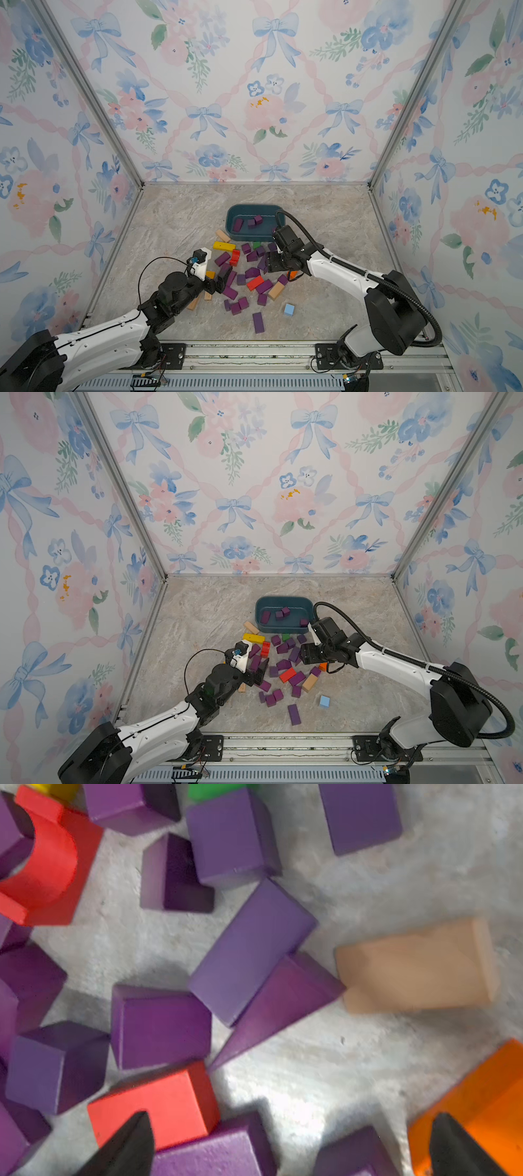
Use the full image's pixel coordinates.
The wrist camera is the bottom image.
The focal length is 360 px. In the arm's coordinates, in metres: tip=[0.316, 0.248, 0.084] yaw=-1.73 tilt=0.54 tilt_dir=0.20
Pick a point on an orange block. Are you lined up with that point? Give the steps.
Orange block: at (513, 1116)
Spot straight below the gripper: (333, 1051)
Error right in the picture ≈ 0.067 m
Error up in the picture ≈ -0.011 m
Picture right, in the arm's axes = (cos(yaw), sin(yaw)) = (cos(-1.73), sin(-1.73)) = (-0.159, -0.987)
Picture up, in the arm's axes = (-sin(yaw), cos(yaw)) = (0.987, -0.159)
Move = error right · picture right + error up · picture up = 0.067 · (-0.159, -0.987) + (-0.011) · (0.987, -0.159) = (-0.022, -0.064) m
New position = tip + move = (0.316, 0.248) + (-0.022, -0.064) = (0.294, 0.184) m
Length of the move = √((-0.022)² + (-0.064)²) = 0.068 m
Lined up (within 0.02 m)? 0.068 ≥ 0.02, so no
